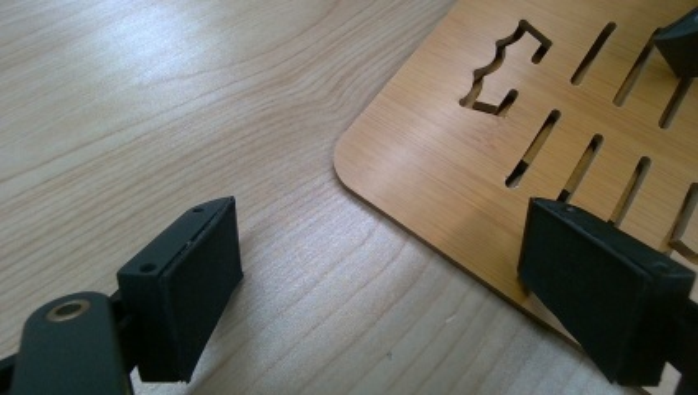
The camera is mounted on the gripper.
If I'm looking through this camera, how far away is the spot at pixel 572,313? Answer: About 7.4 centimeters
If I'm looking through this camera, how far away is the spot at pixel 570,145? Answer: About 10.5 centimeters
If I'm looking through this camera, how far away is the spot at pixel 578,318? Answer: About 7.2 centimeters
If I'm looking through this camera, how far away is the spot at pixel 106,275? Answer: About 9.9 centimeters
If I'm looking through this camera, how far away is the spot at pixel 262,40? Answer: About 14.6 centimeters
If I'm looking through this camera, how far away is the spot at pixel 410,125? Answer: About 12.3 centimeters
